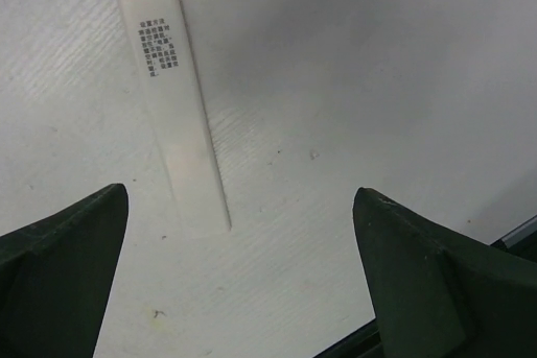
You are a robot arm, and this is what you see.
sideways offset of the white battery cover seen at (171, 81) from fingertips: left by 35 mm
the white battery cover seen at (171, 81) ahead of fingertips along the approach axis: 76 mm
